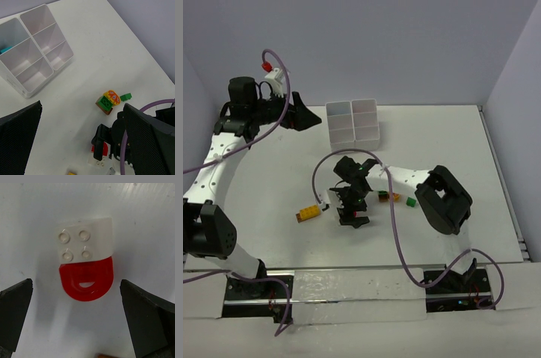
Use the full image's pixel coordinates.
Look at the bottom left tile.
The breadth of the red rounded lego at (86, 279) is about 5 cm.
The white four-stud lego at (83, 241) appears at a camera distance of 12 cm.
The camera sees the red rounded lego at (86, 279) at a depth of 14 cm.
